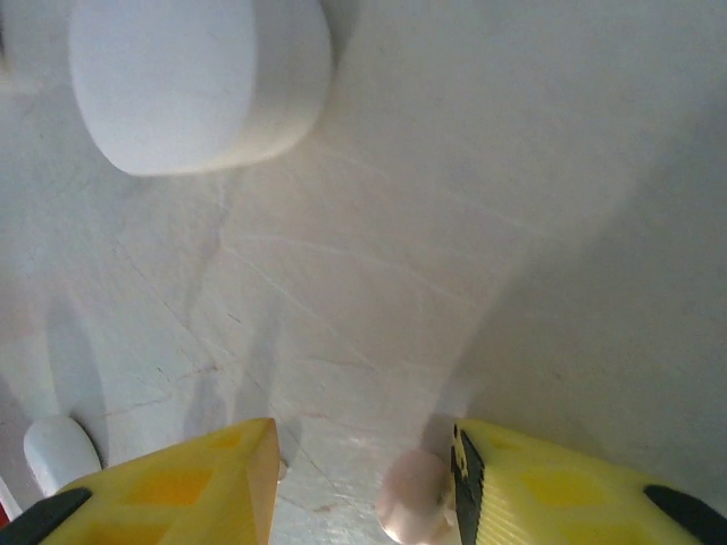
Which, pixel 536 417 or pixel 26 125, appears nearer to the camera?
pixel 536 417

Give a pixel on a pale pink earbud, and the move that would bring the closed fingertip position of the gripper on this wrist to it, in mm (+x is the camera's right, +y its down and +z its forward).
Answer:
(412,502), offset (10, 13, 1)

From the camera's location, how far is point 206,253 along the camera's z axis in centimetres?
12.8

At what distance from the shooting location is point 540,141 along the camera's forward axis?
7.1cm

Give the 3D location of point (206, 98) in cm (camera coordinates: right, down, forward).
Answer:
(-2.6, -3.0, 7.5)

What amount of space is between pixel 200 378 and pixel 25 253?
12.7 centimetres

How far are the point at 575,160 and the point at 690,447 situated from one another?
0.162ft

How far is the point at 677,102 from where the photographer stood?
0.060 metres

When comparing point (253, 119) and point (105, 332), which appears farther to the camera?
point (105, 332)

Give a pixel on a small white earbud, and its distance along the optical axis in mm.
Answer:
(55, 453), 210 mm

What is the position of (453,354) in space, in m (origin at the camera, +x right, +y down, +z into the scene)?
(0.019, 0.016, 0.091)

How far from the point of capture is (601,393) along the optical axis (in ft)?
0.251

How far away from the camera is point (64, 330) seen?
0.206 meters

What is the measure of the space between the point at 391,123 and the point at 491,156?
21 mm

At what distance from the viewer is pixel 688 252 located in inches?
2.52

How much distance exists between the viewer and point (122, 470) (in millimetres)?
69

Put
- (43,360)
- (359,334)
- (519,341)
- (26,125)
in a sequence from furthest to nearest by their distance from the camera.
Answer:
(43,360) > (26,125) > (359,334) > (519,341)

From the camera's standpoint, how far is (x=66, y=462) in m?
0.210

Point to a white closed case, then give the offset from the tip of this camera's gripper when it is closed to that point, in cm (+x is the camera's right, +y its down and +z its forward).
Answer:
(199, 75), offset (-2.8, -6.8, -1.9)

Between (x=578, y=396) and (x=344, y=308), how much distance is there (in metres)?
0.051
